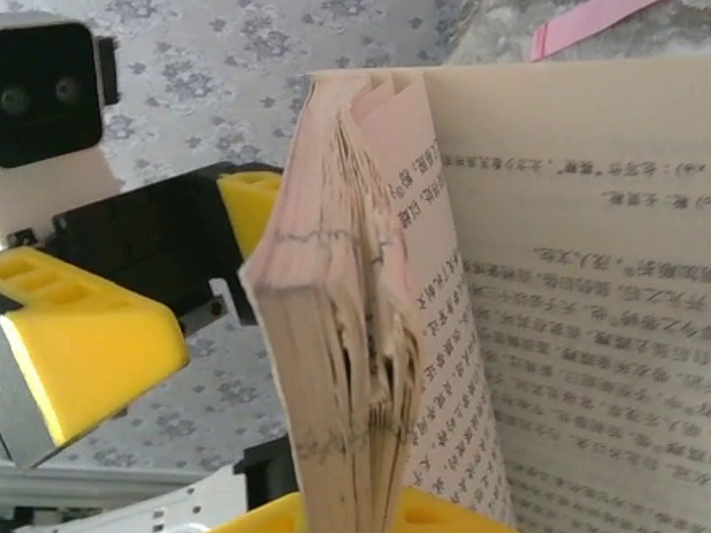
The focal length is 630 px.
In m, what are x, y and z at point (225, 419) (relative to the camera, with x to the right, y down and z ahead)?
(-0.162, 0.190, 0.775)

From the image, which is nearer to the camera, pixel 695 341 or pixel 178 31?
pixel 695 341

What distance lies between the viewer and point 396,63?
0.668 meters

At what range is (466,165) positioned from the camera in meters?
0.138

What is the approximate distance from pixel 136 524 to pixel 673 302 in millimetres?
411

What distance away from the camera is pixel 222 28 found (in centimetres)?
60.6

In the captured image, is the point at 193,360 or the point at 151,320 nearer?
the point at 151,320

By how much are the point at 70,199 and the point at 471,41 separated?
0.438m

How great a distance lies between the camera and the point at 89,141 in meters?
0.213

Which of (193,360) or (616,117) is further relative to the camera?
(193,360)

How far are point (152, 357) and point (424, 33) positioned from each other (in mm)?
594

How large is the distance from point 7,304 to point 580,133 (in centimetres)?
13.1

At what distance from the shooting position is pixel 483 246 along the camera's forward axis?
5.71 inches

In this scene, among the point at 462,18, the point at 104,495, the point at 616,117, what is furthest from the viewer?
the point at 104,495

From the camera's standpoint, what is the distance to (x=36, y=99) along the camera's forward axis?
0.630 feet

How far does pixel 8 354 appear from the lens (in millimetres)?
144

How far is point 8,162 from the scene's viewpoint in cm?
19.1

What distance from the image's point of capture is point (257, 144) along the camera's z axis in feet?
2.162

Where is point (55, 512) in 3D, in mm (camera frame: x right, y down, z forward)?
(-332, 273, 679)

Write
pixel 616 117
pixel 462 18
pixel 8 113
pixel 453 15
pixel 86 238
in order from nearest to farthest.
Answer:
pixel 616 117, pixel 8 113, pixel 86 238, pixel 462 18, pixel 453 15

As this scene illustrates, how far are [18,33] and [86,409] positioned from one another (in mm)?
114

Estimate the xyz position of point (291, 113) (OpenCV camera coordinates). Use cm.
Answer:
(-6.6, -15.8, 65.8)
